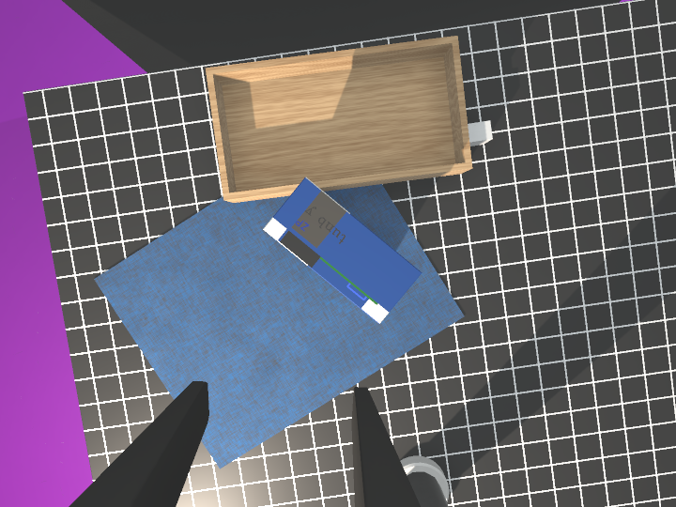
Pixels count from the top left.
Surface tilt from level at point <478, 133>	0°
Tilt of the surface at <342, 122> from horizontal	0°
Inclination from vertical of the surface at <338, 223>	90°
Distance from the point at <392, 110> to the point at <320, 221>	293 millimetres
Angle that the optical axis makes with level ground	87°
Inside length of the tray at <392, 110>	320 millimetres
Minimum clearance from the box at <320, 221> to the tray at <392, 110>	7 millimetres
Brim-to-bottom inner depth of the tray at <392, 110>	45 millimetres
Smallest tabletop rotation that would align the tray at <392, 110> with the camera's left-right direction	7°
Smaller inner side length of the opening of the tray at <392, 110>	159 millimetres
